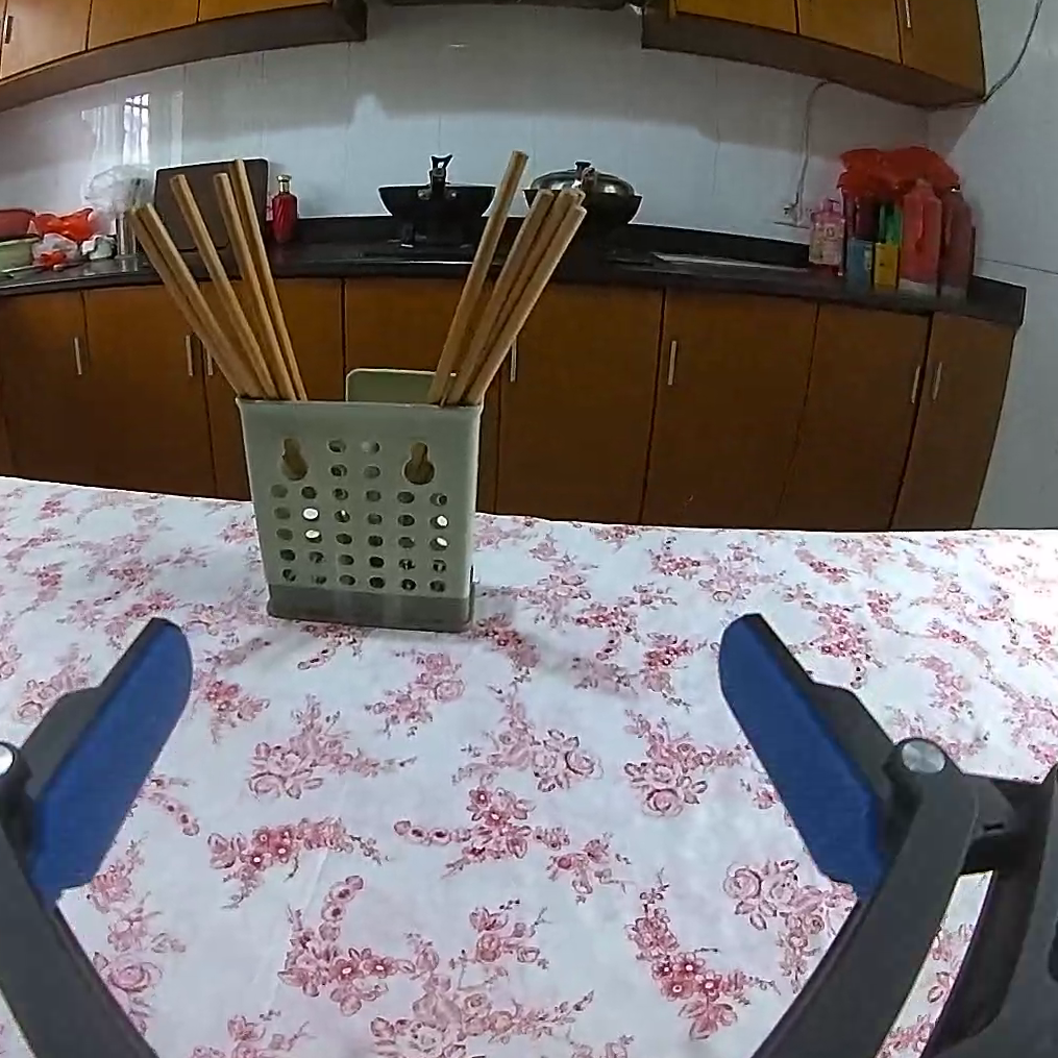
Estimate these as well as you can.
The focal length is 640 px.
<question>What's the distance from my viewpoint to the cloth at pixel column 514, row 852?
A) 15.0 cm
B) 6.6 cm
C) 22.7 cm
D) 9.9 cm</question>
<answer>C</answer>
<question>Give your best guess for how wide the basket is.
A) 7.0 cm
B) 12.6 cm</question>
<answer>B</answer>
